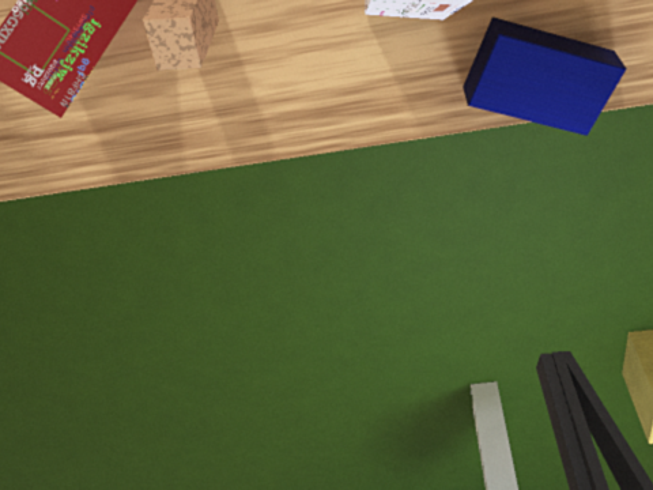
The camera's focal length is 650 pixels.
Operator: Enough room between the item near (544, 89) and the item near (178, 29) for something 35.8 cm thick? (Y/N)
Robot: N
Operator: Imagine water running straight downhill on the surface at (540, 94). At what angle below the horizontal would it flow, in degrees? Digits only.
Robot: 0
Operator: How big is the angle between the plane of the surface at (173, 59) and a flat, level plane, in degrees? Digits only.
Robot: 0
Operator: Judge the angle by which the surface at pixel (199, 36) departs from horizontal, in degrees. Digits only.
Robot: 88
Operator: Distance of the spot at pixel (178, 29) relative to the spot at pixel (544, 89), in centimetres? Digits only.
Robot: 23.2
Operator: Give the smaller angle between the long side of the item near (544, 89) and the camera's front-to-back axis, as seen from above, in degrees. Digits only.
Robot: 78
